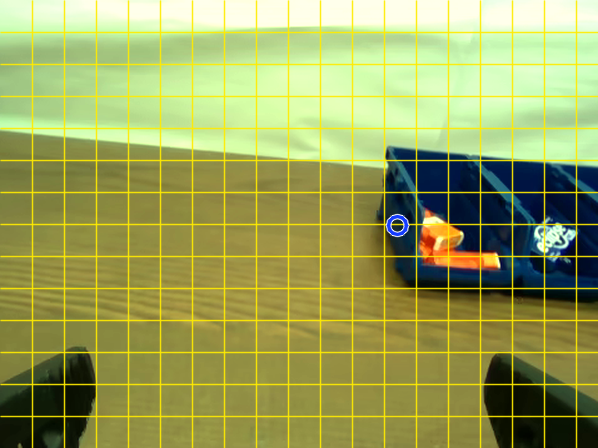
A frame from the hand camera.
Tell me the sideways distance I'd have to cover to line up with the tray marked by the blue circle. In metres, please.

0.098 m to the right

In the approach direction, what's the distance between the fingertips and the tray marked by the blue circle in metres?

0.305 m

